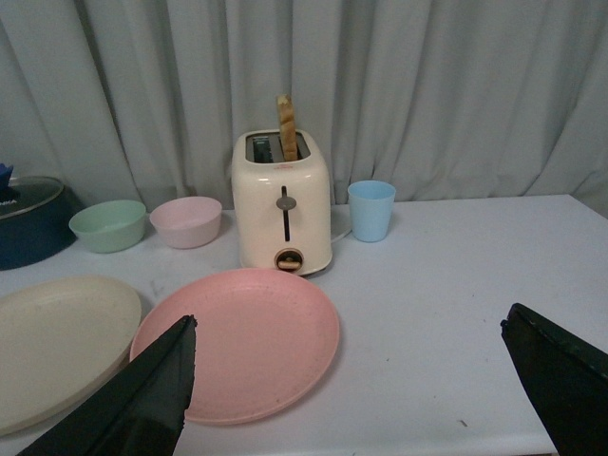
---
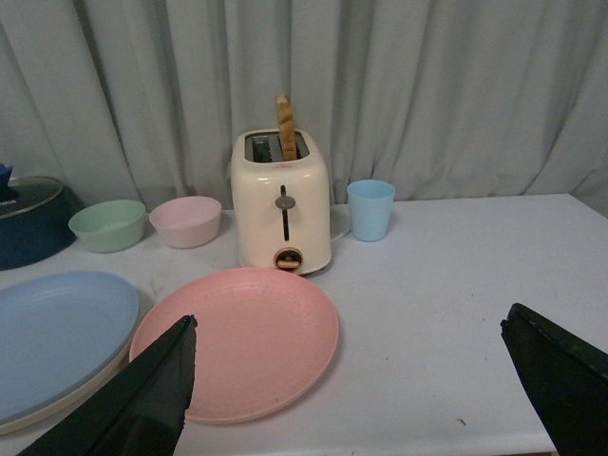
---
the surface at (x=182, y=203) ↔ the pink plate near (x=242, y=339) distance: 14 inches
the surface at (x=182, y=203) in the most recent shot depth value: 28 inches
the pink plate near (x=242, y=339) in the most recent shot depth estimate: 18 inches
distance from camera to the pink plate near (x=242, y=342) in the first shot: 18 inches
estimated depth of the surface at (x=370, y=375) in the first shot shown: 16 inches
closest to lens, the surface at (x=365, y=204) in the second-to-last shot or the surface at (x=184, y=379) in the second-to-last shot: the surface at (x=184, y=379) in the second-to-last shot
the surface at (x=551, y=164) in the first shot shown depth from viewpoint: 29 inches
